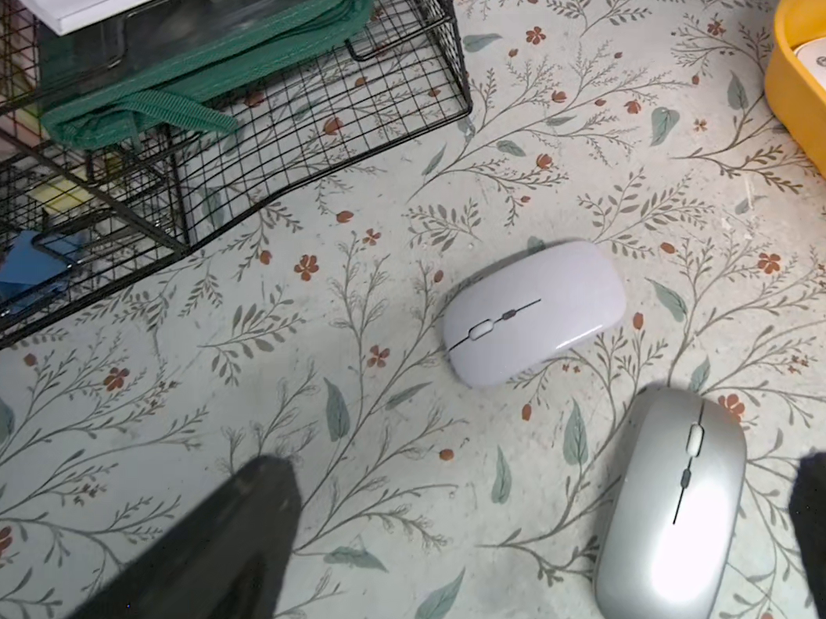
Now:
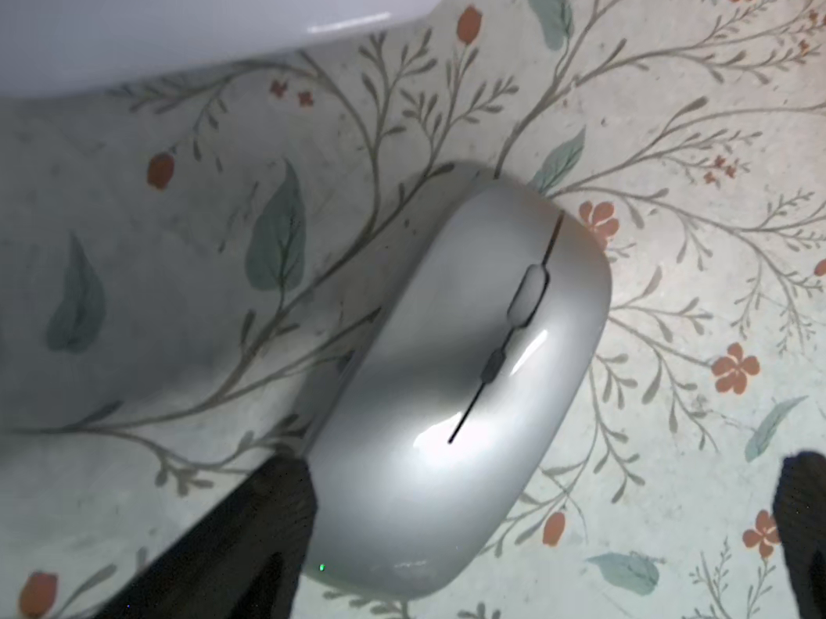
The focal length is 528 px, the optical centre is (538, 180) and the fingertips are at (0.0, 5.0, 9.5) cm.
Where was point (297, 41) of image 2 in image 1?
[569, 345]
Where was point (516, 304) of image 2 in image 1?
[689, 446]
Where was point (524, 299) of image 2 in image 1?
[693, 443]
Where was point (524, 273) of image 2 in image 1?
[690, 429]
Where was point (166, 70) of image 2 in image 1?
[525, 367]
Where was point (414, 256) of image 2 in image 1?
[636, 434]
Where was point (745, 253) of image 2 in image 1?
out of view
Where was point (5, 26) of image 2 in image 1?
[485, 359]
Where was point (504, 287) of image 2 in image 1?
[681, 439]
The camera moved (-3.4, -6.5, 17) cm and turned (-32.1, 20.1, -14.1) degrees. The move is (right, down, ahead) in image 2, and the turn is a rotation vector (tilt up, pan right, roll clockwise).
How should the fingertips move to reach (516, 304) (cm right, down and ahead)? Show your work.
In image 1: (689, 446)
Lens distortion: small, but non-square pixels can throw off triangulation
Depth: about 13.4 cm
Right of the camera: about -0.5 cm
Down from the camera: about 3.0 cm
From the fingertips = (right, down, depth) - fingertips = (-0.5, 3.0, 13.4) - (0.0, 5.0, 9.5) = (-0.5, -2.0, 3.9) cm
Between the fingers? no
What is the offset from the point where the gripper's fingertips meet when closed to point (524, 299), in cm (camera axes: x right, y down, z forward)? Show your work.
In image 1: (693, 443)
Lens distortion: small, but non-square pixels can throw off triangulation
Depth: about 13.5 cm
Right of the camera: about -0.3 cm
Down from the camera: about 2.9 cm
From the fingertips = (right, down, depth) - fingertips = (-0.3, 2.9, 13.5) - (0.0, 5.0, 9.5) = (-0.3, -2.1, 4.0) cm
Between the fingers? no
